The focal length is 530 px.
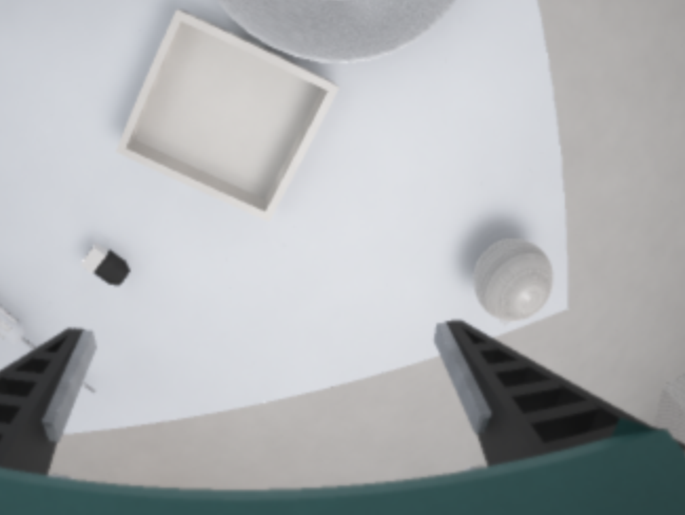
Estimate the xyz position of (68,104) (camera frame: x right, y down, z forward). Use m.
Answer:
(-0.168, -0.090, 0.282)

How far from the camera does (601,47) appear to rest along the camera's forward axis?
99.1 centimetres

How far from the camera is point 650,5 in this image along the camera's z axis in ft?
3.163

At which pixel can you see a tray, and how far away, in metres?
[226, 115], 0.298 metres

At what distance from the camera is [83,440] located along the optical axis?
1268mm

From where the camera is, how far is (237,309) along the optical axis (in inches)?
14.31

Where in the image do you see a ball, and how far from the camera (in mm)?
[513,279], 327 mm

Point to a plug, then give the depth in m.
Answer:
(106, 264), 0.317 m

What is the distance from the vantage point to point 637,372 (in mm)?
1469

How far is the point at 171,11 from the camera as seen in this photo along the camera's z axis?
0.879 ft

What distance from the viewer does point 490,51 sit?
0.308m

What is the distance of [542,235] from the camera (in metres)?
0.376

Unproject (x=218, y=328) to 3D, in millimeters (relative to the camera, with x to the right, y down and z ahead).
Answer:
(-87, 52, 369)
